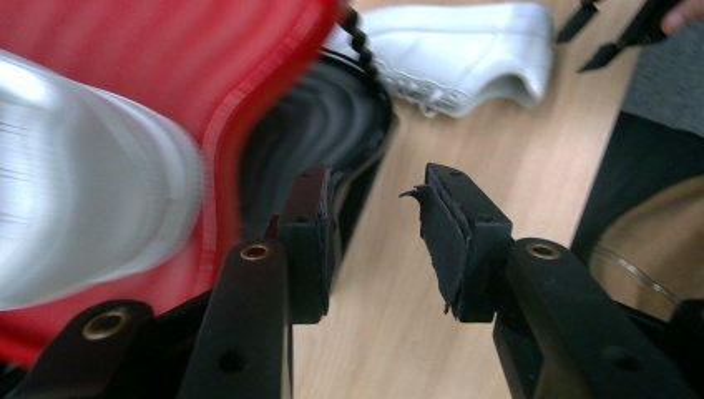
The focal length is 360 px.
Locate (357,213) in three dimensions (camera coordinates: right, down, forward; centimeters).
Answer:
(0.7, 1.9, 48.7)

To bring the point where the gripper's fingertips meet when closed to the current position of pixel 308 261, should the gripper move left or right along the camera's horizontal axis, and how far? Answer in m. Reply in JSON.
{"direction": "left", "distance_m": 0.020}

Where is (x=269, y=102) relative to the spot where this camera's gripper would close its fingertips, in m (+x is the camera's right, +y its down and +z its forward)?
(-0.055, -0.061, 0.083)

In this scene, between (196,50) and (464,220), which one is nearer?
(464,220)

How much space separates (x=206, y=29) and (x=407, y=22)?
0.287m

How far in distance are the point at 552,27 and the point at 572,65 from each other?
0.074 m

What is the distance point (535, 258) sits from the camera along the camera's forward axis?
2.79 inches

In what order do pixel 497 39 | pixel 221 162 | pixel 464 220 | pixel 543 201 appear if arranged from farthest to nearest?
pixel 543 201 → pixel 497 39 → pixel 221 162 → pixel 464 220

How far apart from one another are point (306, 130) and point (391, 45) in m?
0.144

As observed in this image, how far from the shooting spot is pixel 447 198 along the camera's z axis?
9.6cm

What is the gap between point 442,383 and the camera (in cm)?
44.8

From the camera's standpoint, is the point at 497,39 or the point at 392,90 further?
the point at 392,90

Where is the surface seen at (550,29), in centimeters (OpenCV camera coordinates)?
(22.5, -19.4, 40.6)

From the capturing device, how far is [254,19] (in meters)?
0.199

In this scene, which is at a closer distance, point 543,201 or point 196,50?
point 196,50

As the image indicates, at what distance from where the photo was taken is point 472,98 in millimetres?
425

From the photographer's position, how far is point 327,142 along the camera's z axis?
0.400m

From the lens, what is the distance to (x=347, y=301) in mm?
490

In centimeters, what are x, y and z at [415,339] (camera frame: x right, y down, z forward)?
(8.2, 18.0, 46.2)

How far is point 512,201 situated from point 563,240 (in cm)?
7.4

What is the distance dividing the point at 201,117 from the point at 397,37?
0.303 meters

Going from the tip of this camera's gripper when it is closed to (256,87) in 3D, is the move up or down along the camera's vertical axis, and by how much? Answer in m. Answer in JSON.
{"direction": "up", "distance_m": 0.067}

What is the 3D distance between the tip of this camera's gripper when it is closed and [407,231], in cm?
37.3

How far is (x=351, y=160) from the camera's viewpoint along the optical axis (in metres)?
0.394

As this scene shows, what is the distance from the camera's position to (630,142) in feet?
1.634

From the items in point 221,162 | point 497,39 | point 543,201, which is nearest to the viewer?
point 221,162

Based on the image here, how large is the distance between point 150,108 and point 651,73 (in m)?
1.300
